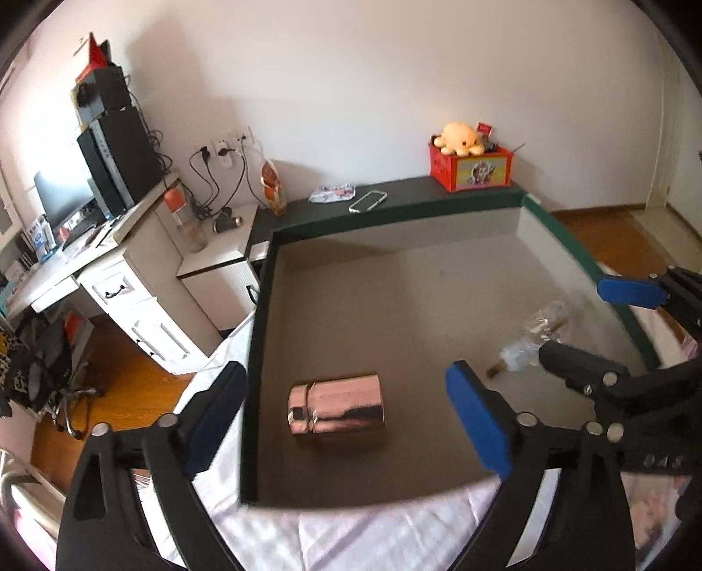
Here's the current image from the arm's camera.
distance from the copper-coloured metal jar located at (337,410) to the phone located at (367,201) is roughly 95.6 centimetres
The estimated depth of the surface at (241,305) from the camera is 100.9 centimetres.
The depth of the red toy box located at (472,167) is 89.8 centimetres.
The distance between the lens and the green-rimmed box located at (395,224) is 25.4 centimetres.
The range from the camera to the copper-coloured metal jar located at (337,410) is 13.4 centimetres.
